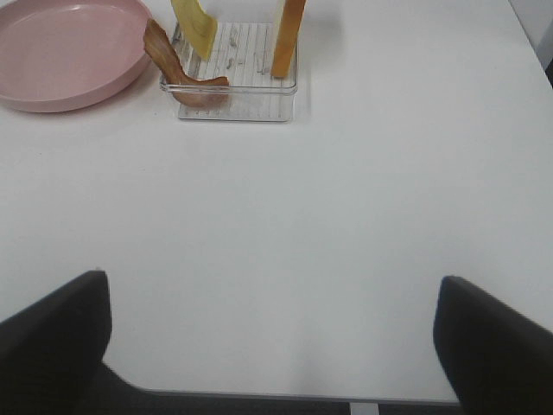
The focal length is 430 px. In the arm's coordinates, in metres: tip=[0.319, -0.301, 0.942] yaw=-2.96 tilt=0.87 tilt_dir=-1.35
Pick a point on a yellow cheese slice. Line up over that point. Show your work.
Yellow cheese slice: at (199, 26)
Going straight down, the gripper lands at: (286, 382)
Offset right in the picture ≈ -0.092 m
Offset up in the picture ≈ 0.377 m
Picture right, in the arm's axes = (cos(yaw), sin(yaw)) = (cos(-2.96), sin(-2.96)) = (-0.984, -0.181)
Picture up, in the arm's axes = (-sin(yaw), cos(yaw)) = (0.181, -0.984)
Move = offset right × picture right + offset up × picture up = -0.092 × (-0.984, -0.181) + 0.377 × (0.181, -0.984) = (0.159, -0.354) m
Target = tip + move = (0.319, -0.301) + (0.159, -0.354) = (0.478, -0.655) m
Length of the move = √(0.159² + (-0.354)²) = 0.388 m
Lined up already (within 0.02 m)? 0.388 ≥ 0.02, so no
